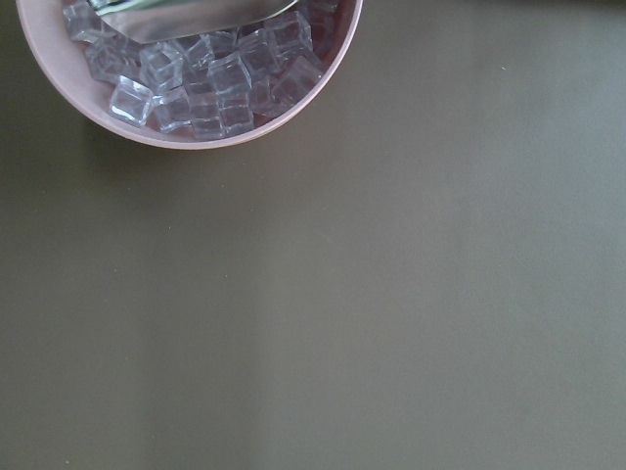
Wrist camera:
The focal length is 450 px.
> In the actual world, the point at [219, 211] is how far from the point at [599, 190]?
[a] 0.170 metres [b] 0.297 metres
[b] 0.297 metres
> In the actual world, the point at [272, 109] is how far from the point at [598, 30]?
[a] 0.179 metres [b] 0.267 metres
[b] 0.267 metres
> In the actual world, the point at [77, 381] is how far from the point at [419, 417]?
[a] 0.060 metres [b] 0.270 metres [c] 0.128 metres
[b] 0.270 metres
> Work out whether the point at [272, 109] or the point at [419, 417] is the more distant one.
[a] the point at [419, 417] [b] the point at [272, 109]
[a] the point at [419, 417]
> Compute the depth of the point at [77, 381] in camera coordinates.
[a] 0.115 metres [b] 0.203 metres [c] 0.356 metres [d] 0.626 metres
[c] 0.356 metres
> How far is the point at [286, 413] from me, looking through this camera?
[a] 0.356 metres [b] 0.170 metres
[a] 0.356 metres
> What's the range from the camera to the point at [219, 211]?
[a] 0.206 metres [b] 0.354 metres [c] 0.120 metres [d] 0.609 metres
[b] 0.354 metres
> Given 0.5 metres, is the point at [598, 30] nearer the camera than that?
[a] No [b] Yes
[b] Yes
